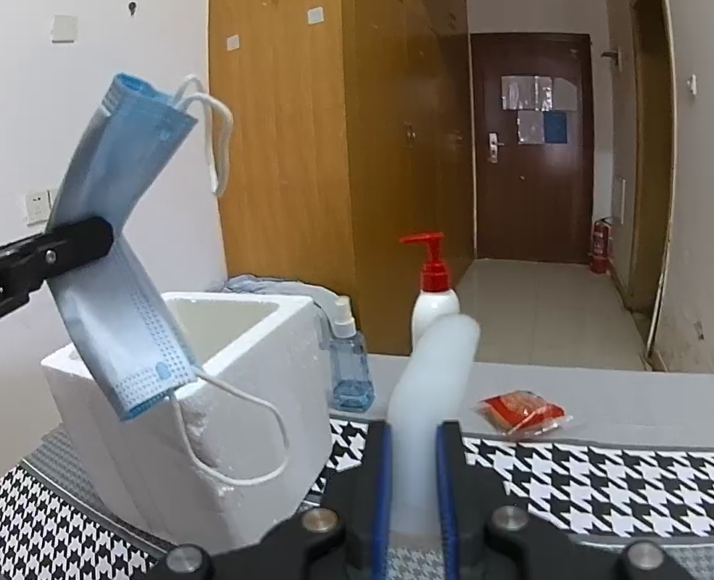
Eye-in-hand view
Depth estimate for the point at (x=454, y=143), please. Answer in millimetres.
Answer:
It's roughly 2997 millimetres from the lens.
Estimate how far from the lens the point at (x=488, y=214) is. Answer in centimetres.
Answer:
Its depth is about 375.2 centimetres.
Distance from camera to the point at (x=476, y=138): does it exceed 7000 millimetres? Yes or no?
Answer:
no
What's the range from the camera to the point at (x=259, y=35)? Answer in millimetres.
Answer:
Roughly 1437 millimetres.
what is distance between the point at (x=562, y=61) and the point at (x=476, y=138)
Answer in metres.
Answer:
Looks like 1.030 metres.
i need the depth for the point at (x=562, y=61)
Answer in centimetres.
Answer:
The depth is 308.2 centimetres.
